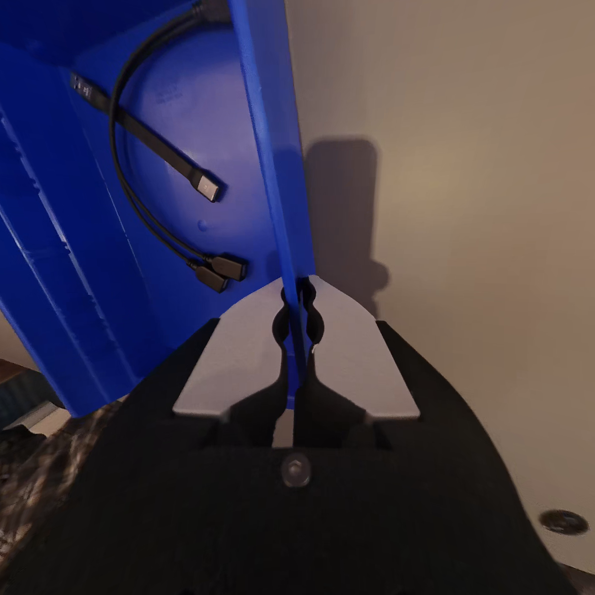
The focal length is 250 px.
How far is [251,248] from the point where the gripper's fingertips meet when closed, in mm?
78

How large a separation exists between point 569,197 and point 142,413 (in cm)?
22.5

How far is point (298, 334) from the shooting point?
0.124 m

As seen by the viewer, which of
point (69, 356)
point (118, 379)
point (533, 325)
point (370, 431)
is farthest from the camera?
point (118, 379)

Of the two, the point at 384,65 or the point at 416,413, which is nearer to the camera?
the point at 416,413

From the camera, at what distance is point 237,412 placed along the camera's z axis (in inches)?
2.52

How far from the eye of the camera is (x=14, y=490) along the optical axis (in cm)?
34.7

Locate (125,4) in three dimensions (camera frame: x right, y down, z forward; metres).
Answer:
(-0.101, -0.172, 0.146)

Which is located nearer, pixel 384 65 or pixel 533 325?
pixel 384 65

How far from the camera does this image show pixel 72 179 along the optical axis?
0.195 m

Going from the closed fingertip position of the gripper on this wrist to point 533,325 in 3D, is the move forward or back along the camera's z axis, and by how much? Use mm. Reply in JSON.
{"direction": "forward", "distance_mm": 30}

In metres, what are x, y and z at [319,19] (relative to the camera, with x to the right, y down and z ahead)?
(0.012, -0.158, 0.142)

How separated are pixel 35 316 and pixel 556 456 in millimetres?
427

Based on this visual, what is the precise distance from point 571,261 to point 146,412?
0.230m

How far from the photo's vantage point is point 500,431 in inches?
8.47

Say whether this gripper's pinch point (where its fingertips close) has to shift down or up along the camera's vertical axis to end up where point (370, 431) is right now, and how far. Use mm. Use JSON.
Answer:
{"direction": "down", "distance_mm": 41}

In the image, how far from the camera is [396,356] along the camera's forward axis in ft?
0.263

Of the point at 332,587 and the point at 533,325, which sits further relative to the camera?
the point at 533,325

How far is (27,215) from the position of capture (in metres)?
0.174

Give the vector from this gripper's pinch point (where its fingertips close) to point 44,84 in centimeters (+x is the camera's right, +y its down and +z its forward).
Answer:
(-17.8, -14.1, 3.2)

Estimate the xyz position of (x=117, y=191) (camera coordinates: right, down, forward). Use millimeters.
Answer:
(-156, -92, 217)

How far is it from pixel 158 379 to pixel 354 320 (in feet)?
0.220

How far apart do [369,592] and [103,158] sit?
288 millimetres

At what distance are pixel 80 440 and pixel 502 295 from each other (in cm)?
60.4

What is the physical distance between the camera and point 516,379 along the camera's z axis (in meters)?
0.193

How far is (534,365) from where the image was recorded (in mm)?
185

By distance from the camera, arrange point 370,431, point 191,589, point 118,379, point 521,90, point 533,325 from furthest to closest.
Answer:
point 118,379 → point 533,325 → point 521,90 → point 370,431 → point 191,589
